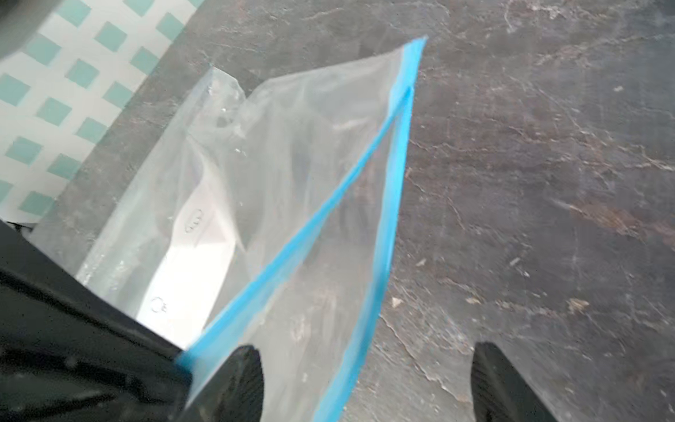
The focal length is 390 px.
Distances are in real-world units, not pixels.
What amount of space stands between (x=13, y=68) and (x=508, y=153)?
586 millimetres

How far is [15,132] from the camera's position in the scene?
0.53 meters

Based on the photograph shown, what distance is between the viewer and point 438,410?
19.3 cm

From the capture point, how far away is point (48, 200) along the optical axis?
590mm

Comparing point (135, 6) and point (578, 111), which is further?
point (135, 6)

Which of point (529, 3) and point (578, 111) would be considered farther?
point (529, 3)

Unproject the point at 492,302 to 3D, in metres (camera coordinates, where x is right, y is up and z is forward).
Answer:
(0.076, -0.041, 0.192)

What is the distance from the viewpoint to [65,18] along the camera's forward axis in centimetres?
49.4

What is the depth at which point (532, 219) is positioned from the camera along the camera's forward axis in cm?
19.1

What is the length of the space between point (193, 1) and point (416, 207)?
519mm

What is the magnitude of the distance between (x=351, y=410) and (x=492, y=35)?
223 millimetres

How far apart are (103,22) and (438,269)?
1.801 feet

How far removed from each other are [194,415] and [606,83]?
0.730 feet

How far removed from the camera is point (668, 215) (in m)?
0.16

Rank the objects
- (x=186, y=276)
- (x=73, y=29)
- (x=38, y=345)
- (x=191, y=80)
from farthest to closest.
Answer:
(x=73, y=29) > (x=191, y=80) > (x=186, y=276) > (x=38, y=345)

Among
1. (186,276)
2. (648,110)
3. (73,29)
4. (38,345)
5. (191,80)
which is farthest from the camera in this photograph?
(73,29)

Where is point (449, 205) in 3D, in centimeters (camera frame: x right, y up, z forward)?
(6.4, 0.4, 21.8)

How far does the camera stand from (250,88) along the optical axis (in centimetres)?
36.6

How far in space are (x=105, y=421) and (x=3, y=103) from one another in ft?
1.82

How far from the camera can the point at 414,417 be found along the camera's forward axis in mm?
198

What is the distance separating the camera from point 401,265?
0.23 metres

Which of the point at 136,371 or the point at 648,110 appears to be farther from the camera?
the point at 648,110

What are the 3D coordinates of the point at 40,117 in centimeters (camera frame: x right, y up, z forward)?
(-39.2, 11.9, 53.3)
